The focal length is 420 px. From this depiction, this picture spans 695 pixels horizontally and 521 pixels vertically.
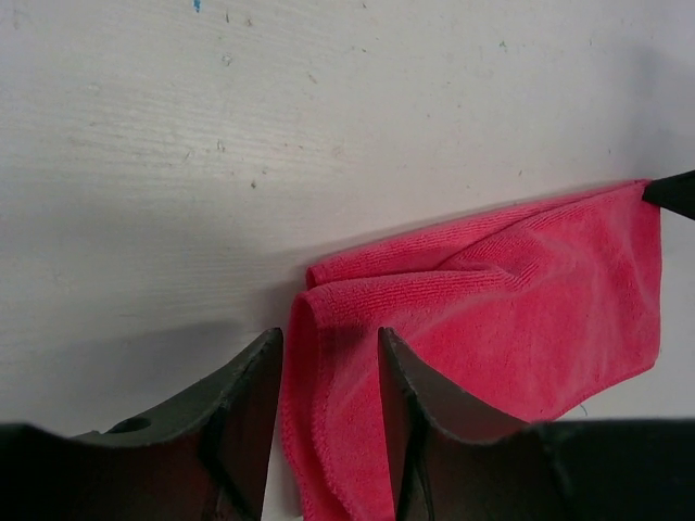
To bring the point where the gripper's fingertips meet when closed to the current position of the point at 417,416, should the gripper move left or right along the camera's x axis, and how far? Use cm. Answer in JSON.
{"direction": "right", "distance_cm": 1.9}

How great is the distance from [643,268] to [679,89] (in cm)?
15.7

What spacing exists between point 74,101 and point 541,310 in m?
0.243

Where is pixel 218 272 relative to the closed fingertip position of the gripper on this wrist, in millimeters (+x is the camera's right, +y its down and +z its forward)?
(-43, -21, 11)

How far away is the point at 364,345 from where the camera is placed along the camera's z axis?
170 millimetres

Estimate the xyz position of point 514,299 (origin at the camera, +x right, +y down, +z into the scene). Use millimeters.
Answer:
(87, 19, 231)

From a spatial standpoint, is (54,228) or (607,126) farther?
(607,126)

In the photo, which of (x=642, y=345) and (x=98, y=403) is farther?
(x=642, y=345)

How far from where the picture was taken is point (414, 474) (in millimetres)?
74

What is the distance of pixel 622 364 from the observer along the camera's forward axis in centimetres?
30.6

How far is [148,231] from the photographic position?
0.144m

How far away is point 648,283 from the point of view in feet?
1.023

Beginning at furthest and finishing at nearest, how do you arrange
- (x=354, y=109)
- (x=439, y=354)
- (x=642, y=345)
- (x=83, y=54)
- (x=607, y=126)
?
(x=642, y=345) > (x=607, y=126) > (x=439, y=354) > (x=354, y=109) > (x=83, y=54)

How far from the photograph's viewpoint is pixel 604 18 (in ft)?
0.885

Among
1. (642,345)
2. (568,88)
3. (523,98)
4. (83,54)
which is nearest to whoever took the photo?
(83,54)

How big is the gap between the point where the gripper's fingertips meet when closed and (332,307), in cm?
1.3

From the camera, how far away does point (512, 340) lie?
9.38 inches

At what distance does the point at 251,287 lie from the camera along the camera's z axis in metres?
0.167

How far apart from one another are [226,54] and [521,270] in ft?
0.572

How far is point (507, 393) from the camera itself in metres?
0.242

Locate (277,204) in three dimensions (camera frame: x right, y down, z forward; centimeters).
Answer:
(-3.1, -2.4, 16.8)

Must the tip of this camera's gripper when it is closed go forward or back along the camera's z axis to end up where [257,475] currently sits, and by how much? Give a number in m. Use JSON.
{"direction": "back", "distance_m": 0.047}

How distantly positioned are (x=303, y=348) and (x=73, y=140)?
0.339ft

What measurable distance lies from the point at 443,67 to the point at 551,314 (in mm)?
156

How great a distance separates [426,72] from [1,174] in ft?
0.555

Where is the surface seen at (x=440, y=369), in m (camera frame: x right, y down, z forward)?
(0.043, 0.052, 0.210)
